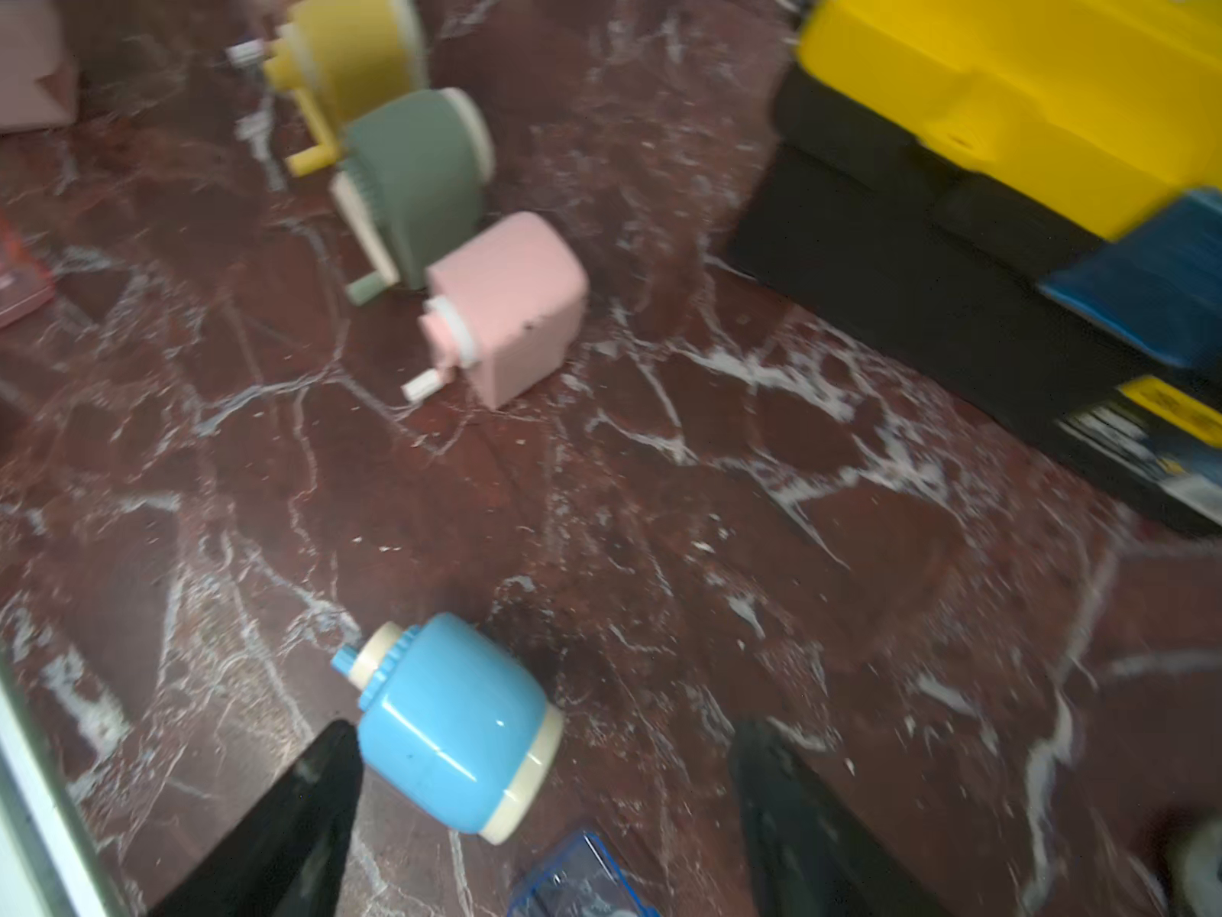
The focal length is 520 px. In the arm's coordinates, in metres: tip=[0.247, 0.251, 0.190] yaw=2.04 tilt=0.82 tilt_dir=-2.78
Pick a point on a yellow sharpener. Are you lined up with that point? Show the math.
Yellow sharpener: pixel (347, 63)
Going straight down, the gripper lands at: (514, 701)
Gap right in the image ≈ -0.101 m
Gap up in the image ≈ 0.301 m
Image right, in the arm's axes = (cos(yaw), sin(yaw)) = (cos(2.04), sin(2.04)) = (-0.452, 0.892)
Image up, in the arm's axes = (-sin(yaw), cos(yaw)) = (-0.892, -0.452)
Move = gap right · image right + gap up · image up = -0.101 · (-0.452, 0.892) + 0.301 · (-0.892, -0.452) = (-0.223, -0.226) m
New position = tip + move = (0.247, 0.251) + (-0.223, -0.226) = (0.024, 0.025) m
Length of the move = √((-0.223)² + (-0.226)²) = 0.317 m
Lined up (within 0.02 m)? 0.317 ≥ 0.02, so no
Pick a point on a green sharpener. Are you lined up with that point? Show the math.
Green sharpener: pixel (412, 181)
Going straight down, the gripper lands at: (514, 701)
Gap right in the image ≈ -0.057 m
Gap up in the image ≈ 0.223 m
Image right, in the arm's axes = (cos(yaw), sin(yaw)) = (cos(2.04), sin(2.04)) = (-0.452, 0.892)
Image up, in the arm's axes = (-sin(yaw), cos(yaw)) = (-0.892, -0.452)
Move = gap right · image right + gap up · image up = -0.057 · (-0.452, 0.892) + 0.223 · (-0.892, -0.452) = (-0.173, -0.152) m
New position = tip + move = (0.247, 0.251) + (-0.173, -0.152) = (0.074, 0.099) m
Length of the move = √((-0.173)² + (-0.152)²) = 0.230 m
Lined up (within 0.02 m)? 0.230 ≥ 0.02, so no
